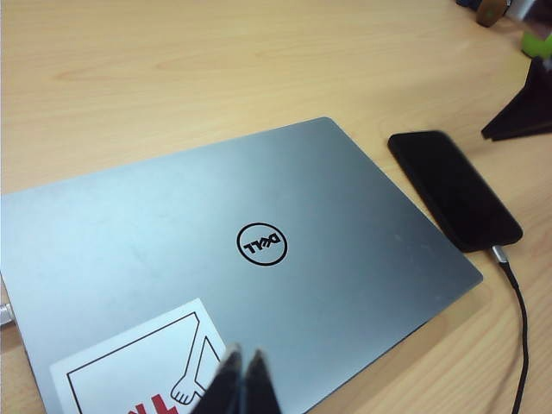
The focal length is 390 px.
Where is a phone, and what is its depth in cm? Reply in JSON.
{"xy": [468, 211], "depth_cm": 40.5}
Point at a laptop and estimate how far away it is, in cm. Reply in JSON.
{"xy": [274, 233], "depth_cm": 31.3}
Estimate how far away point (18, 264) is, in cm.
24.8
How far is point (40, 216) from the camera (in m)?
0.27
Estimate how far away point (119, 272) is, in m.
0.26
